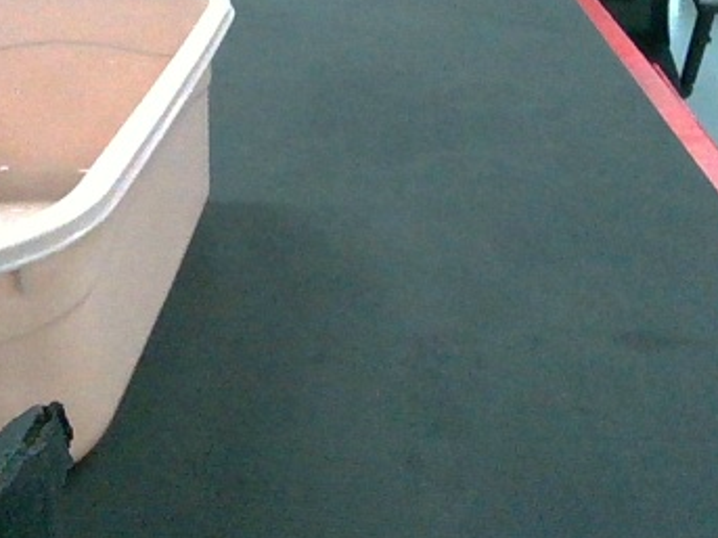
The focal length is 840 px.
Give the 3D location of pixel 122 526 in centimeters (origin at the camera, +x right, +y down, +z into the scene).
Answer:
(-10.1, 11.0, 35.8)

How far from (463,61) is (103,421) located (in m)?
0.613

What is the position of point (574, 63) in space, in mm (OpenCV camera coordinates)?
(221, -212, 868)

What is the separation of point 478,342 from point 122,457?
0.200 meters

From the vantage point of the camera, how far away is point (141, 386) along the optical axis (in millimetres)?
429

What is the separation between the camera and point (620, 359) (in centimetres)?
46.3

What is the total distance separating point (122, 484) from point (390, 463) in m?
0.122

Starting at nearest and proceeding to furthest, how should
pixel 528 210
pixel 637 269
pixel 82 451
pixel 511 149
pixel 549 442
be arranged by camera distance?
pixel 82 451 → pixel 549 442 → pixel 637 269 → pixel 528 210 → pixel 511 149

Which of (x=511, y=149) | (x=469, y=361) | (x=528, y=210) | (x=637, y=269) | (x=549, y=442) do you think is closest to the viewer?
(x=549, y=442)

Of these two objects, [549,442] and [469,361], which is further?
[469,361]

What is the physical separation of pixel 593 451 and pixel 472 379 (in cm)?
7.1

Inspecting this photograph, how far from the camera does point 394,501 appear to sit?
0.375 meters

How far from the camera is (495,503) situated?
0.376 meters

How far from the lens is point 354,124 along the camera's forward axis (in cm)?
72.5

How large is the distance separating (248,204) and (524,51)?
435 millimetres

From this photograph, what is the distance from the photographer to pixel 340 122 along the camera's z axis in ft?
2.390

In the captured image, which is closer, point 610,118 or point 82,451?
point 82,451

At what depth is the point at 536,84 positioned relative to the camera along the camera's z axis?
819mm

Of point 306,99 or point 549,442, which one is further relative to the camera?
point 306,99

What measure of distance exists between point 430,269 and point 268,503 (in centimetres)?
21.0

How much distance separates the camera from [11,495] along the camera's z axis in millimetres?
82

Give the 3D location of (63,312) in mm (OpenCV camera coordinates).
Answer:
(-112, 17, 315)

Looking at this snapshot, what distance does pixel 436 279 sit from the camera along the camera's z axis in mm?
522
